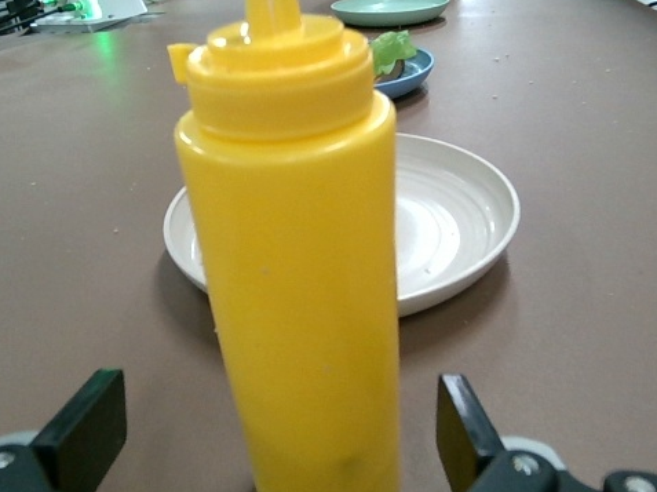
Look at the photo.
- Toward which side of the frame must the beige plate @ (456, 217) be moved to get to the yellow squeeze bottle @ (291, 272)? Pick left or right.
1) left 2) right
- 1
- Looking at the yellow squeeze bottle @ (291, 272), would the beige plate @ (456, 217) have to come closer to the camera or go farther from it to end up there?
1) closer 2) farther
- 1
